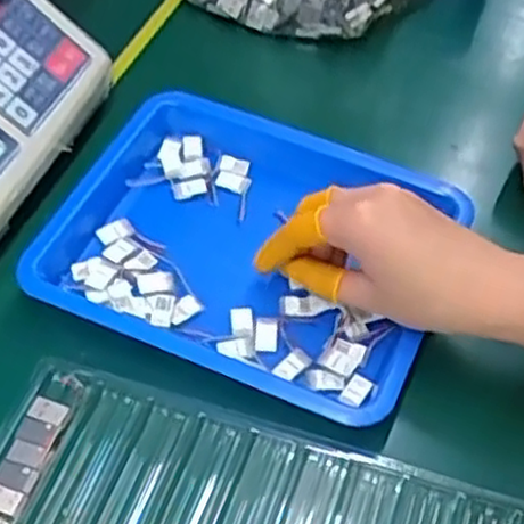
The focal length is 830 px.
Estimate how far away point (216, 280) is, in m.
0.463
